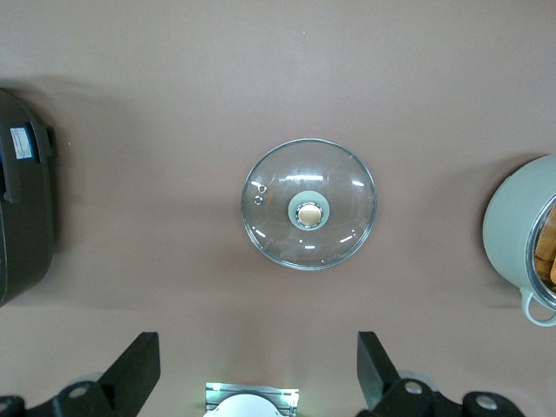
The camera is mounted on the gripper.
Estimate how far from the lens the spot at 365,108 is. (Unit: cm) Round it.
About 55 cm.
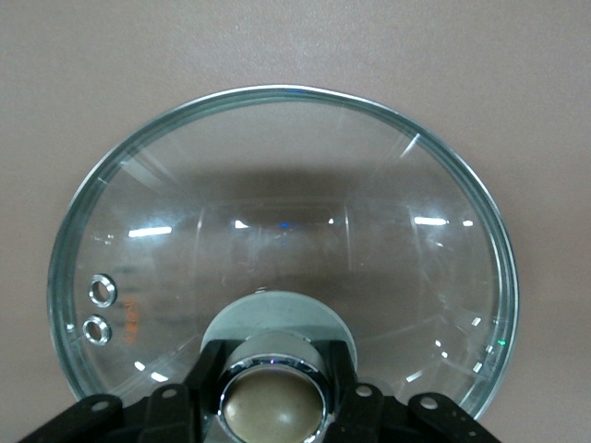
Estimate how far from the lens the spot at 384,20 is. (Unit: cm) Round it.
About 15 cm.
